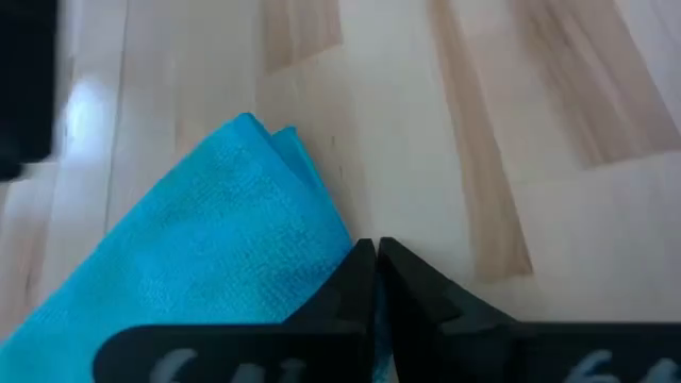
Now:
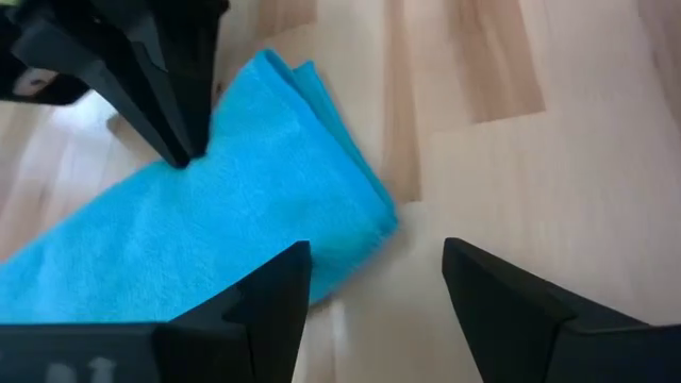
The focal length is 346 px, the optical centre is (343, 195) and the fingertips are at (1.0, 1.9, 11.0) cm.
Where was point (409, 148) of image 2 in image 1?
[501, 201]
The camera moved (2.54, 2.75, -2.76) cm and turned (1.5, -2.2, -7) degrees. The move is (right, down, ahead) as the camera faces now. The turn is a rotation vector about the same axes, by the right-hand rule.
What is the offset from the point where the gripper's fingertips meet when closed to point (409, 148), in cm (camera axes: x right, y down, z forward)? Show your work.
Same point in image 1: (501, 201)
Lens distortion: small
With the camera's turn undone = (501, 201) rotated by (-1.5, 2.2, 7) degrees = (515, 231)
Shift in x = 515 - 409 = 106 px
Pixels from centre = 515 - 343 = 172 px
Depth = (focal length · move right - pixels from centre · move ahead) / shift = (346 · 2.54 - 172 · (-2.76)) / 106 = (878.84 - (-474.72)) / 106 = 1353.56 / 106 = 12.8 cm
Right of the camera = (x - centre x) · depth / focal length = (409 - 343) · 12.8 / 346 = 2.4 cm
Down from the camera = (y - centre y) · depth / focal length = (148 - 195) · 12.8 / 346 = -1.7 cm
From the fingertips = (right, down, depth) - fingertips = (2.4, -1.7, 12.8) - (1.0, 1.9, 11.0) = (1.4, -3.6, 1.8) cm
Is that point where the fingertips would close? no
